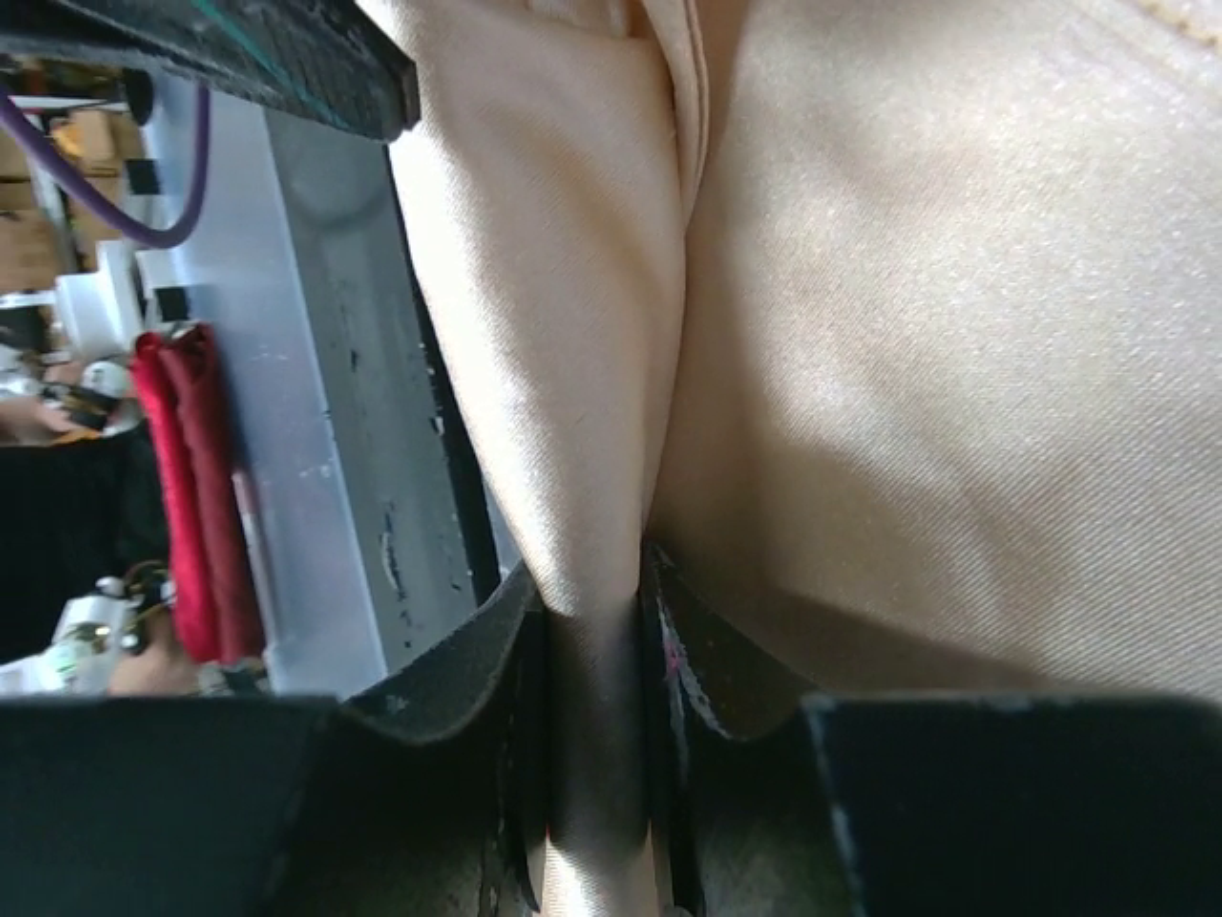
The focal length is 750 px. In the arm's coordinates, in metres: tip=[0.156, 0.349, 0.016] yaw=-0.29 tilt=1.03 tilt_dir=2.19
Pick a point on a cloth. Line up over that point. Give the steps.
Cloth: pixel (825, 291)
Going straight down, the gripper lands at: (640, 550)
Gap right in the image ~ 0.042 m
Gap up in the image ~ 0.055 m
Image right, in the arm's axes = (cos(yaw), sin(yaw)) = (cos(-0.29), sin(-0.29)) = (0.958, -0.286)
Image up, in the arm's axes = (-sin(yaw), cos(yaw)) = (0.286, 0.958)
Move = gap right * image right + gap up * image up = 0.042 * (0.958, -0.286) + 0.055 * (0.286, 0.958) = (0.056, 0.041) m
Target = tip + move = (0.156, 0.349) + (0.056, 0.041) = (0.212, 0.390) m
Distance to move = sqrt(0.056**2 + 0.041**2) = 0.069 m
Lined up already (within 0.02 m)? 0.069 >= 0.02, so no
